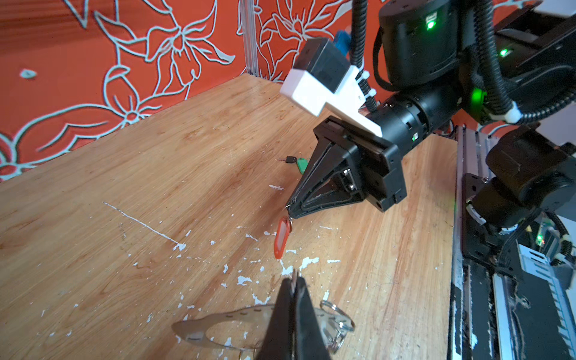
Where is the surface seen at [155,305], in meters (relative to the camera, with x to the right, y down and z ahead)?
(-0.166, 0.151, 0.246)

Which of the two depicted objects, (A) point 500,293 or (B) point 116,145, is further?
(B) point 116,145

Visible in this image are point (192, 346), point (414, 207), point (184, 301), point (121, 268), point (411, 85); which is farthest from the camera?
point (414, 207)

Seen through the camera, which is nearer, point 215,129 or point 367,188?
point 367,188

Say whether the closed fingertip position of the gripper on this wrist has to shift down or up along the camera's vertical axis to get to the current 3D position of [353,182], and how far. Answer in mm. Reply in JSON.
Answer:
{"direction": "up", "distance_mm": 43}

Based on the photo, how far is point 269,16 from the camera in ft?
2.299

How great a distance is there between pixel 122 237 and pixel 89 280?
0.059 meters

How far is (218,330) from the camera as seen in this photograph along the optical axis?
9.11 inches

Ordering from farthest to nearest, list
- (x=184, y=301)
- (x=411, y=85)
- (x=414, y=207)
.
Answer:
(x=414, y=207), (x=184, y=301), (x=411, y=85)

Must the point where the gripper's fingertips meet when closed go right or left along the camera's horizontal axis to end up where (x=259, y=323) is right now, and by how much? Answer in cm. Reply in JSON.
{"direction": "left", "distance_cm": 3.7}

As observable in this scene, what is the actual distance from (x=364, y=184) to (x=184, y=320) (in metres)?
0.253

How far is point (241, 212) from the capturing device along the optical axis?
34.3 cm

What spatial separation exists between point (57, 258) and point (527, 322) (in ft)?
2.026

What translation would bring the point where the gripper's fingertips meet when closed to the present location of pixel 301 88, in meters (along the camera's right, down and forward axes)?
(0.007, -0.109, 0.052)

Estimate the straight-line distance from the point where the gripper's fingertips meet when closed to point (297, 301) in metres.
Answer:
0.018

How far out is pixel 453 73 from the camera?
18.9cm

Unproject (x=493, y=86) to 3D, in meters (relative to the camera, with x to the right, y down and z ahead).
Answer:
(0.167, -0.068, 0.167)

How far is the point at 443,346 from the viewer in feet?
0.755

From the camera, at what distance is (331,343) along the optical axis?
0.745 ft

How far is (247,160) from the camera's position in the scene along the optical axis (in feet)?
1.423

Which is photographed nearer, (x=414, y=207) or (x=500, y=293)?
(x=500, y=293)

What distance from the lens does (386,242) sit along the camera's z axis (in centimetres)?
31.6

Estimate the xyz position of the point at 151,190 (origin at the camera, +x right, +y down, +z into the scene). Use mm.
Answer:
(-254, 28, 366)

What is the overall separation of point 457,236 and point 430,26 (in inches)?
12.52

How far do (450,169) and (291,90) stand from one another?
0.457 m

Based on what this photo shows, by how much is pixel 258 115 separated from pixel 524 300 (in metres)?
0.587

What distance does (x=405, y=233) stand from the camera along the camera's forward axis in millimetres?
328
